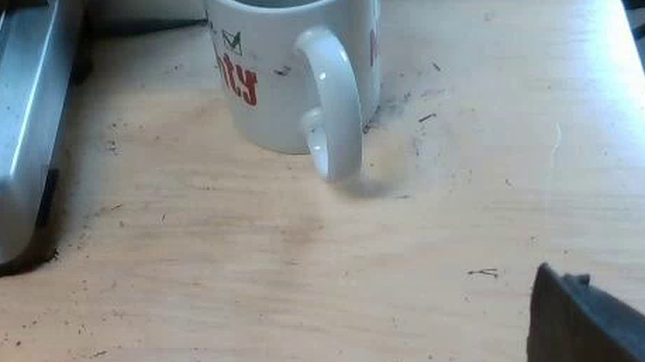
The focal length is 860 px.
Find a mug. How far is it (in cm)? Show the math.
Position in the image: (271, 75)
Opposite edges: (211, 40), (379, 40)
Span in the image = 379 − 211 = 168 px
Actual span ≈ 8.1 cm
Depth = focal length × actual span / span in the image = 860 × 8.1 / 168 = 41.5 cm
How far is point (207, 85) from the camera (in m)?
0.488
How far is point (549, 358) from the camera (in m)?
0.102
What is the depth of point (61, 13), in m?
0.466
